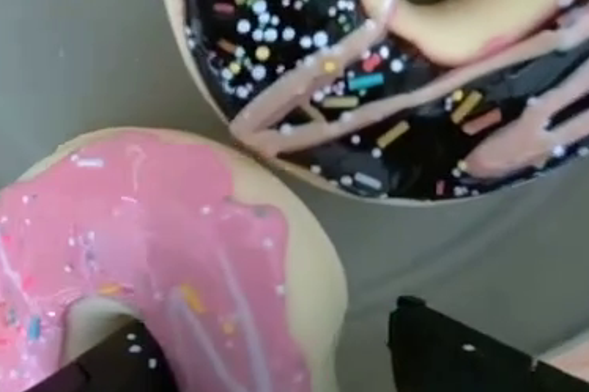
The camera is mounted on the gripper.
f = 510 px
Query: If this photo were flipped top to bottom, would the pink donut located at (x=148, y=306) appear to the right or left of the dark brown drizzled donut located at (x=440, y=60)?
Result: Left.
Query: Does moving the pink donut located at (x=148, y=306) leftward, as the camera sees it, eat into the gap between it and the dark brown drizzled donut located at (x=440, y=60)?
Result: No.
